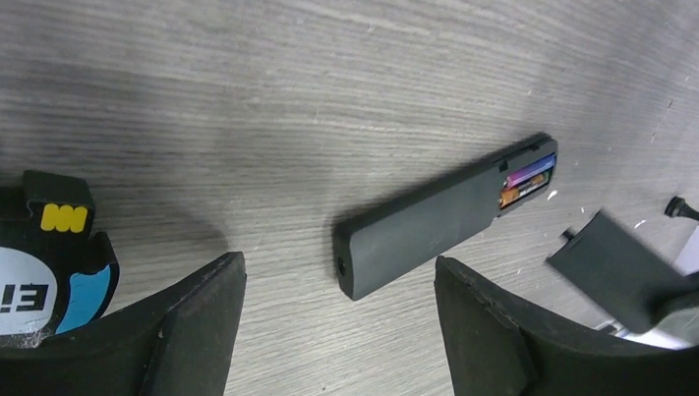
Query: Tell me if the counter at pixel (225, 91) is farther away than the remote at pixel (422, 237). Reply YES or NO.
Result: NO.
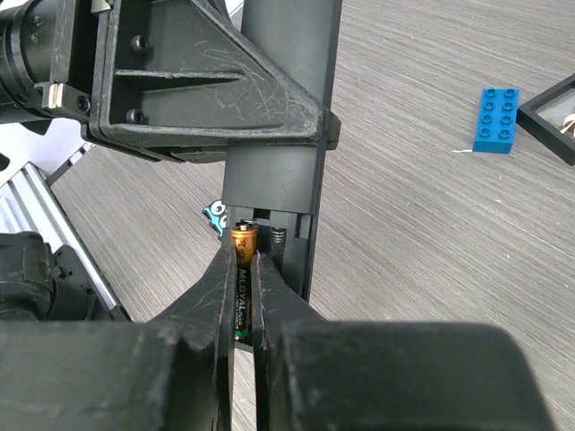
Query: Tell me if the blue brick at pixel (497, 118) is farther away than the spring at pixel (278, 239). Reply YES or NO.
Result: YES.
